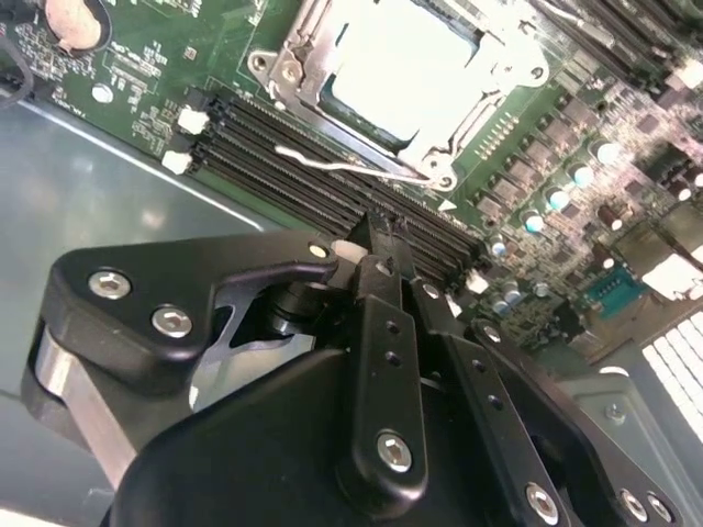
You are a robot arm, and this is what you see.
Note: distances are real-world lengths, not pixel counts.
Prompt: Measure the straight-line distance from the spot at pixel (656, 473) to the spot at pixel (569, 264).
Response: 9.8 cm

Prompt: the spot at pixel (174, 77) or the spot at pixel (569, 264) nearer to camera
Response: the spot at pixel (174, 77)

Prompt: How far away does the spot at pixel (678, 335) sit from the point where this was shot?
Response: 19.2 cm

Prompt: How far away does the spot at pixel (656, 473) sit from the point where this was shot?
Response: 16.4 cm

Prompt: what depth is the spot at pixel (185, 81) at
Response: 17.8 cm

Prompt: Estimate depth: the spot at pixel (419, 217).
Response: 20.6 cm

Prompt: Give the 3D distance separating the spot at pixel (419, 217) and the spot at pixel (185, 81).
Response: 11.7 cm

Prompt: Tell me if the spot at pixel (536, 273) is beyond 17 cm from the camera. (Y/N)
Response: Y

